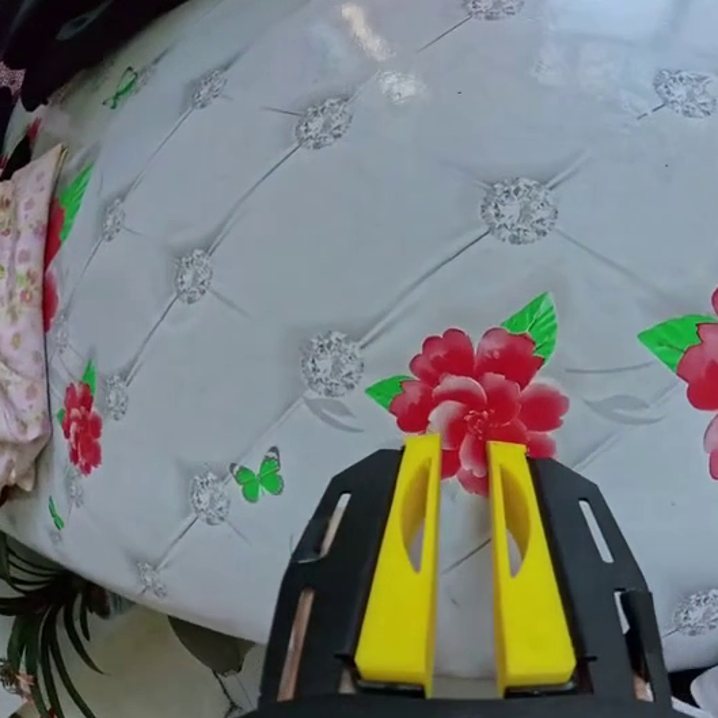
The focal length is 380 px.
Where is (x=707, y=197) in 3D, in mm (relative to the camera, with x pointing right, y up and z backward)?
(164, 96, -133)

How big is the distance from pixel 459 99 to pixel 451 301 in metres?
0.12

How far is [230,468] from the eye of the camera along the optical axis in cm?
24.1

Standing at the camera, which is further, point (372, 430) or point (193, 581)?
point (193, 581)

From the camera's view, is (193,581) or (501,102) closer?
(501,102)

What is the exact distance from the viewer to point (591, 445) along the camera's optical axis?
0.15 meters

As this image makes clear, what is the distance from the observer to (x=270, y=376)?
22.8cm

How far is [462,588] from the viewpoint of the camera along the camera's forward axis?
178mm

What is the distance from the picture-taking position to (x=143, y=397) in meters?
0.28

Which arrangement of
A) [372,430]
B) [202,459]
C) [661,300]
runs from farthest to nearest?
[202,459]
[372,430]
[661,300]

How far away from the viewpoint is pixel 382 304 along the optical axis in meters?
0.20

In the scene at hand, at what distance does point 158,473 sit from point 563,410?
282 millimetres

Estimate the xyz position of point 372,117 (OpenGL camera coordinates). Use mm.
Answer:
(-1, 140, -206)

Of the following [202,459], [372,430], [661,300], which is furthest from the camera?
[202,459]

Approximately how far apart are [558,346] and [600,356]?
0.02m

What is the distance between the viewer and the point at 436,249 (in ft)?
0.62

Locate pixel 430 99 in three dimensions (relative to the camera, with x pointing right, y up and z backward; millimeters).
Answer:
(29, 148, -193)

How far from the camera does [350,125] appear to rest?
0.21 meters

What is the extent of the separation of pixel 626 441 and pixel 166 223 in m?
0.33

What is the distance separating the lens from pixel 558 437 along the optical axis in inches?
6.37

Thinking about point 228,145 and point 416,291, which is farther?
point 228,145

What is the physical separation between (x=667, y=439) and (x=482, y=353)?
103 mm

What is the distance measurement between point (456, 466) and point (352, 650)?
0.446 ft
